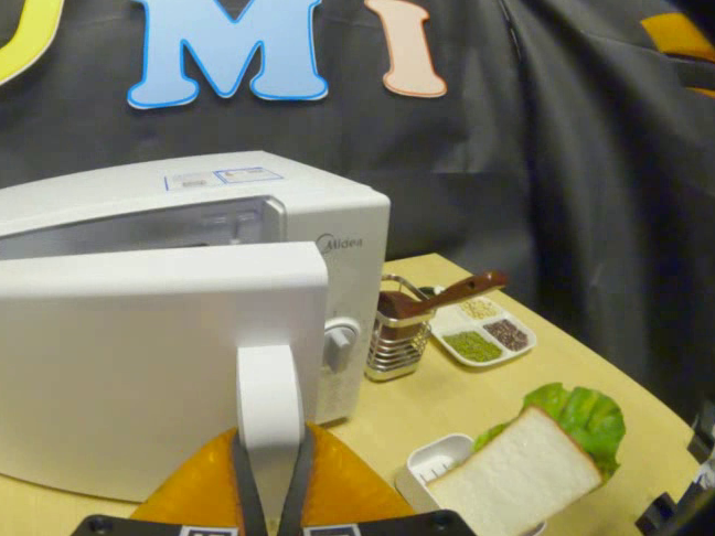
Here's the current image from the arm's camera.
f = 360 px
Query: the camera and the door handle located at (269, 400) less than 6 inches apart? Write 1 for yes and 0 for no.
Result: 1
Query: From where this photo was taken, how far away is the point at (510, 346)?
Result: Roughly 20.3 inches
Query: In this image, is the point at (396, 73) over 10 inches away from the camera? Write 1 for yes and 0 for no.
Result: 1
